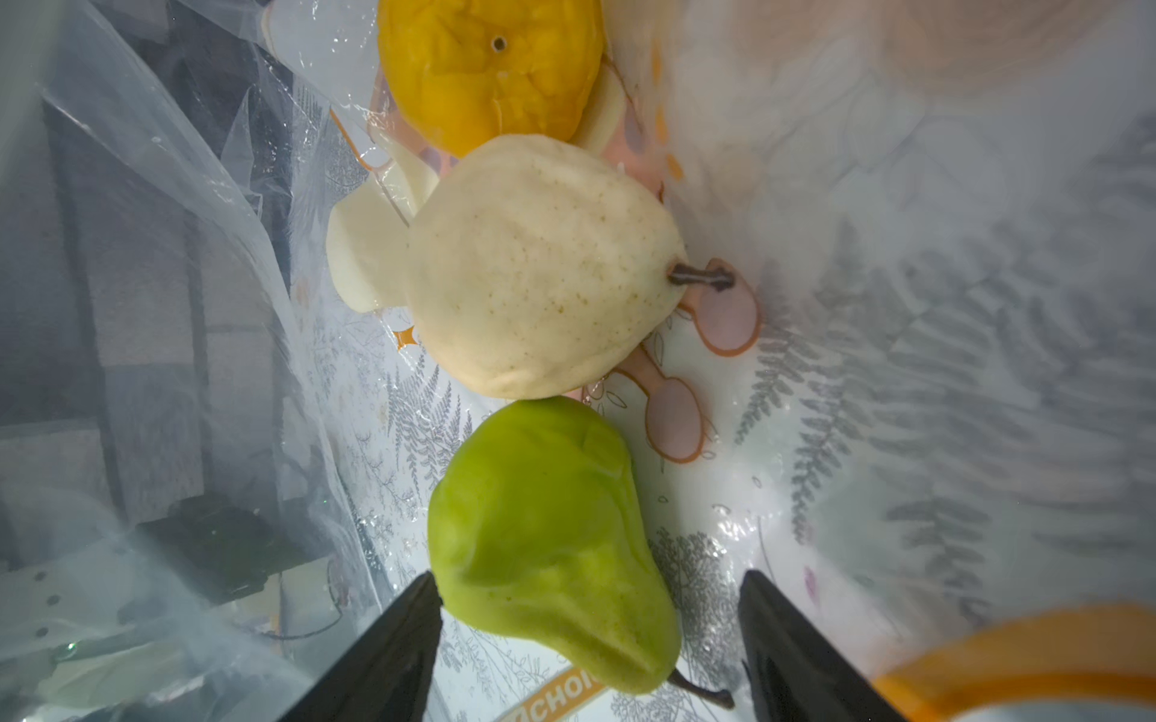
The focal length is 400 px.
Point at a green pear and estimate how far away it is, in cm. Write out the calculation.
Position in the image: (545, 544)
Edges: (463, 623), (647, 545)
Size in pixels = √((647 − 463)² + (623 − 545)²) = 200 px
True size ≈ 5.5 cm
Distance from the camera = focal length × true size / size in pixels = 400 × 5.5 / 200 = 11.0 cm
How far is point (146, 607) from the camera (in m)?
0.308
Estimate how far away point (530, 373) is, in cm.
11.3
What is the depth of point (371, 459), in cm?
34.8
